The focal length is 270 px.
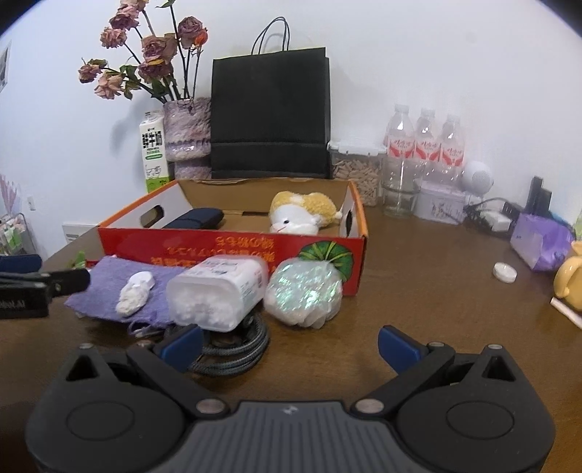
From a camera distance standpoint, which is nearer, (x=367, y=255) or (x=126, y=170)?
(x=367, y=255)

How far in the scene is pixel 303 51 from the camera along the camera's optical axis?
408mm

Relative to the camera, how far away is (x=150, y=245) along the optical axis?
0.29 meters

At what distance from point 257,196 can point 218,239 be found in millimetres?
234

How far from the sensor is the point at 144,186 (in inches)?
30.54

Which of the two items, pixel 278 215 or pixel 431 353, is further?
pixel 278 215

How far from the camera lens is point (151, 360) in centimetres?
7.3

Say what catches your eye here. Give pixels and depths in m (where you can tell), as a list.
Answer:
- coiled cable (233, 349)
- purple cloth (109, 284): 0.250 m
- purple tissue pack (538, 244)
- white lid (505, 272): 0.309 m
- red cardboard box (233, 247): 0.271 m
- yellow mug (571, 284)

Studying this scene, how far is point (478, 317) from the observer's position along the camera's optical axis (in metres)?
0.25

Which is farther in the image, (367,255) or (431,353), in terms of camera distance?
(367,255)

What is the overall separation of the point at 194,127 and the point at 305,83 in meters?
0.27

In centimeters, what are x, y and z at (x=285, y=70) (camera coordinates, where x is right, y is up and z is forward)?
(-1.3, 38.5, 44.0)

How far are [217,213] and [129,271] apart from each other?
19.2 centimetres

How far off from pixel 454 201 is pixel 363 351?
41.0 cm

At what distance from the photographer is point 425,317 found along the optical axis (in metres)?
0.26

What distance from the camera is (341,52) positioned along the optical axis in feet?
1.56

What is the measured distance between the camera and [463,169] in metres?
0.51

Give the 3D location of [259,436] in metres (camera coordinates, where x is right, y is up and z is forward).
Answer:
(-0.007, -0.035, 0.046)
